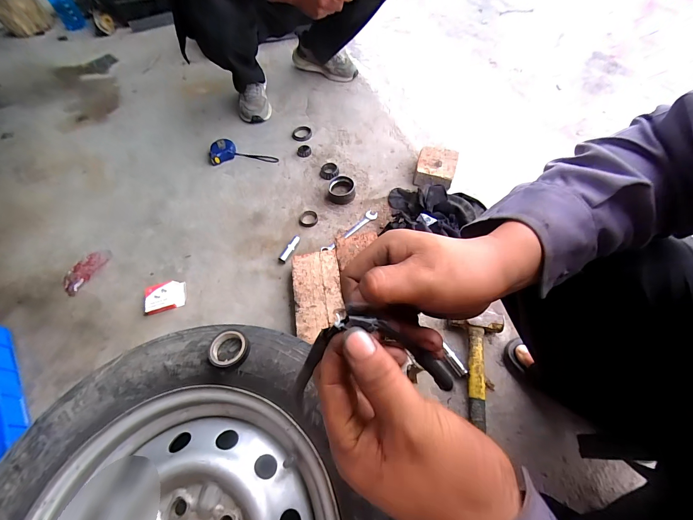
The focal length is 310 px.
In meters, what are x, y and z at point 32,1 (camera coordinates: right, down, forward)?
(-1.642, -1.350, 1.599)

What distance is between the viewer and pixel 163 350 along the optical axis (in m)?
0.48

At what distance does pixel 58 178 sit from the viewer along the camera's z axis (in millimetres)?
1018

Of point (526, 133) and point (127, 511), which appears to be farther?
point (526, 133)

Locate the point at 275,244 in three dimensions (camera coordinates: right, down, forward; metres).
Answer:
(-0.191, -0.041, 0.821)

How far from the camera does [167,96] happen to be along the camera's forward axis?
4.014ft

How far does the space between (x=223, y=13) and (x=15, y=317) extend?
891mm

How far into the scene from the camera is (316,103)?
1.21 metres

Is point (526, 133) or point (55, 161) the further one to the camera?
point (526, 133)

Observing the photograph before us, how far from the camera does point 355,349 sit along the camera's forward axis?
6.89 inches

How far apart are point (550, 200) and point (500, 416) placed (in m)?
0.51

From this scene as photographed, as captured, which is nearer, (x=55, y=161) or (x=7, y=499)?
(x=7, y=499)

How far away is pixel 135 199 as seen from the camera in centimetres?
92.2

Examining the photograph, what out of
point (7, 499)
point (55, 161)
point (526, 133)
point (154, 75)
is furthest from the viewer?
point (526, 133)

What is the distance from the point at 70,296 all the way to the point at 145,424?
1.706ft

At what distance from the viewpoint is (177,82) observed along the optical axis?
4.283 feet

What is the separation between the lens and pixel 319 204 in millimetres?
900

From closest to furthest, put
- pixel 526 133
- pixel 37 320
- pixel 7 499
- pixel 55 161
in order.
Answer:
pixel 7 499, pixel 37 320, pixel 55 161, pixel 526 133

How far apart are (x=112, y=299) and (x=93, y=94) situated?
3.556 feet

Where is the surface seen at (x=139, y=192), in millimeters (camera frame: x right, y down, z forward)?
(-637, -207, 941)

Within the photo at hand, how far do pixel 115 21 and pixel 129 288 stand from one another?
5.397 ft

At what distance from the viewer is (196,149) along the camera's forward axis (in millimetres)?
1027

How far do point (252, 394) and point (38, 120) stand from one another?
137.1 centimetres
